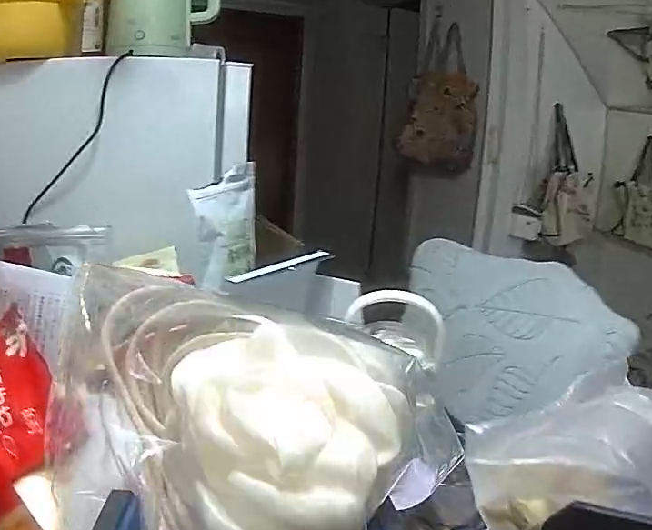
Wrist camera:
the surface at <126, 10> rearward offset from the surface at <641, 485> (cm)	74.2
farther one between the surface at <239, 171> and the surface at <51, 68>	surface at <51, 68>
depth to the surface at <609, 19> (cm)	202.9
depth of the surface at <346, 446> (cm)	10.1
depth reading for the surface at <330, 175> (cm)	365.5
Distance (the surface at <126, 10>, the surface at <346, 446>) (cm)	95.7
